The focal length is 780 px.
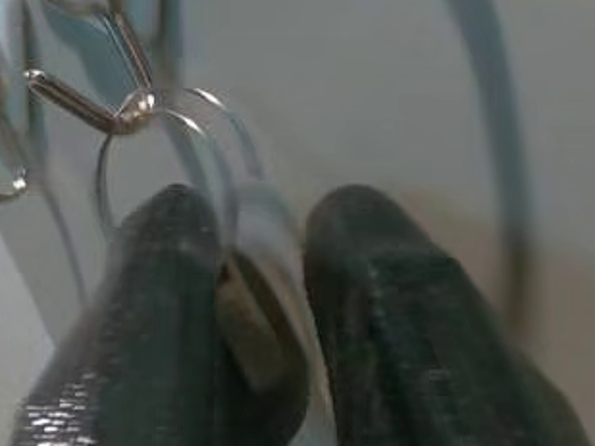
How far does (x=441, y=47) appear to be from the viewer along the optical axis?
0.306 feet

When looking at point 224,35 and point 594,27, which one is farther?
point 224,35

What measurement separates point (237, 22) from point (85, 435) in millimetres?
72

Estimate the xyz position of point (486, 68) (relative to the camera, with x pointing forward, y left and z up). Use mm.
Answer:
(91, -21, 18)

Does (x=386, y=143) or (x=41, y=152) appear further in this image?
(x=41, y=152)

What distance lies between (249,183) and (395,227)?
0.040 metres

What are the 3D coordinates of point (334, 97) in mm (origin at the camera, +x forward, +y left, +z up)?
(108, -5, 17)

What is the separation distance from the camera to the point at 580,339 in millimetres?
99

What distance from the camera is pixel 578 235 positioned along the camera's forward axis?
0.093 meters

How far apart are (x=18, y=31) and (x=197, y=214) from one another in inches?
3.47

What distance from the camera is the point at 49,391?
0.211ft

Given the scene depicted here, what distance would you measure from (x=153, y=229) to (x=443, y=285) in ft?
0.102

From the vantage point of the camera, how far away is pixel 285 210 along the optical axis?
0.405 feet

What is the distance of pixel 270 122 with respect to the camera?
0.389 ft

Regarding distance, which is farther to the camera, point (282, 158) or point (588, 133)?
point (282, 158)

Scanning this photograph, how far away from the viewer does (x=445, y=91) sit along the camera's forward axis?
0.096 meters

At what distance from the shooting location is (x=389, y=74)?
0.327 feet
